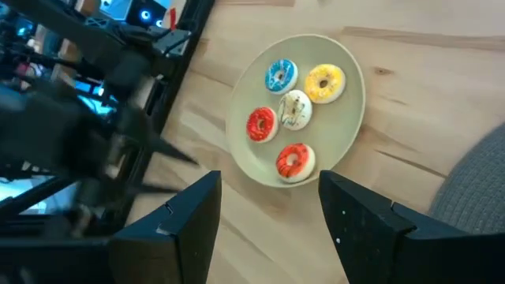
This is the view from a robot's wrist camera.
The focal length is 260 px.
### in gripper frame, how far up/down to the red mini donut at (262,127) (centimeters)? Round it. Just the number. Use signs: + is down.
5

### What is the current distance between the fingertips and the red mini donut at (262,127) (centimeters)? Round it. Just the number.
25

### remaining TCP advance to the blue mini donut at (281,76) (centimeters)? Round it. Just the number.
26

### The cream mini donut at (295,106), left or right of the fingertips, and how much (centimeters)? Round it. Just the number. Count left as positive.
-4

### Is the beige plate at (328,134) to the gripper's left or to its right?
right

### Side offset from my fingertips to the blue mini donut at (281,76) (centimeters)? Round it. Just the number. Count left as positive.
-3

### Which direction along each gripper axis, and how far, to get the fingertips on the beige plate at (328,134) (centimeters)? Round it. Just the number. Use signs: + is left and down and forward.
(-8, 4, 19)

